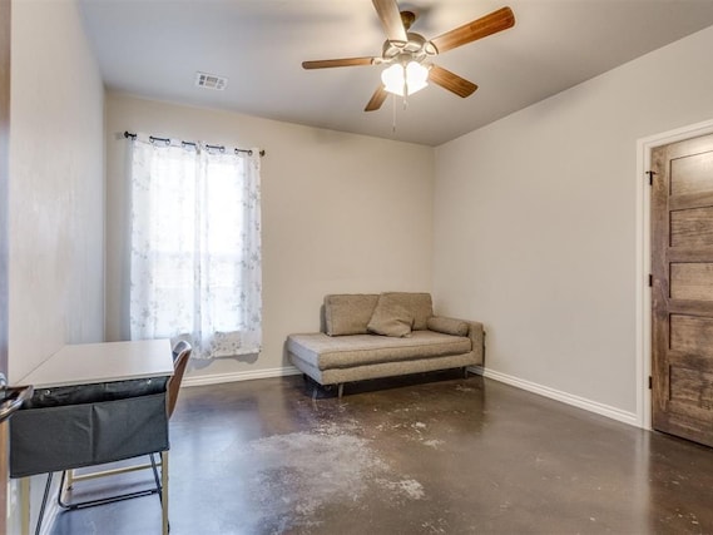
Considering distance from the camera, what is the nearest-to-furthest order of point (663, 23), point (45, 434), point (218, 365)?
point (45, 434), point (663, 23), point (218, 365)

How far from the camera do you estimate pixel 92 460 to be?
1481 mm

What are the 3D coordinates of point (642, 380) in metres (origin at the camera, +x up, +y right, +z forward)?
(-0.86, 2.17, 3.11)

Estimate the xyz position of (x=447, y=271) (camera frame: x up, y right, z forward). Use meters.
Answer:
(-0.05, 1.15, 5.09)

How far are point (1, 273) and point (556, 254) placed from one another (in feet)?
13.0

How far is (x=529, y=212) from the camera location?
404 cm

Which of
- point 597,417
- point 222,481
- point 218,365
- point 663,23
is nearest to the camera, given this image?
point 222,481

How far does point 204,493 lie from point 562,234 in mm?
3503

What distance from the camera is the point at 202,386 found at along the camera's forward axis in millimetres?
3919

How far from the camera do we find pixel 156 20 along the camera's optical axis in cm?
261

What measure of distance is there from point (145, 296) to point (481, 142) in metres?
3.93

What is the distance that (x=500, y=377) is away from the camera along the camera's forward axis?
4.32 meters

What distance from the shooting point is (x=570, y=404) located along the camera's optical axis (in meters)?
3.59

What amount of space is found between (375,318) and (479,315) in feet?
3.97

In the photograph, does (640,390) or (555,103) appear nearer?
(640,390)

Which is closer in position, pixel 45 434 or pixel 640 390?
pixel 45 434

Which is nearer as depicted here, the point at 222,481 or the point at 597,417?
the point at 222,481

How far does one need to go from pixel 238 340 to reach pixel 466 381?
2469 millimetres

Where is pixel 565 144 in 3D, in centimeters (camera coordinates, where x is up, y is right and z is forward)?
(112, 190, 368)

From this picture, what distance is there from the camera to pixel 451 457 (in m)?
2.55

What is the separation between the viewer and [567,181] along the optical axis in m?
3.69

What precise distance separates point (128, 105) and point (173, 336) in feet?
7.39

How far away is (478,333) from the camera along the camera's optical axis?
4.41 meters
